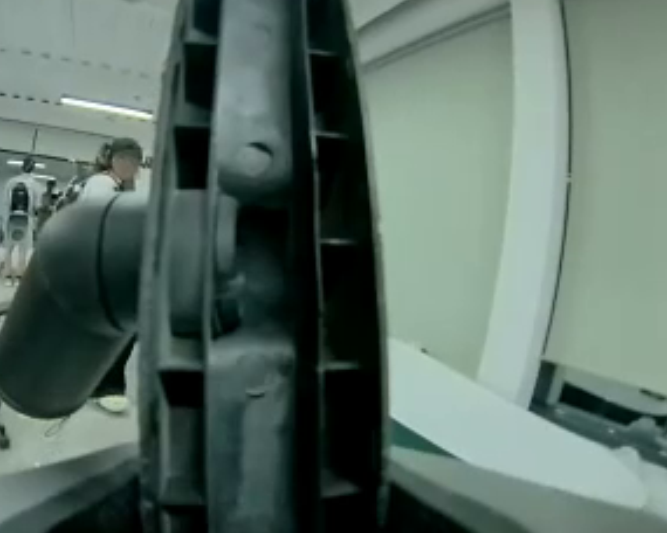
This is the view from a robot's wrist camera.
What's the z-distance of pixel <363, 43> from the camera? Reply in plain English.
7.9 feet, roughly.

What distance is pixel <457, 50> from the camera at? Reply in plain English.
It's about 6.6 feet away.

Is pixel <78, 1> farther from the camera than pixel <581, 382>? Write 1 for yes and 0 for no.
1

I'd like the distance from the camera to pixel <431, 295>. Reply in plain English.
About 6.7 feet from the camera.

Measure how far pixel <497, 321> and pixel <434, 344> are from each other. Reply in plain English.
Somewhere around 1.6 feet.

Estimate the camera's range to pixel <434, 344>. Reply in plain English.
Roughly 6.5 feet from the viewpoint.

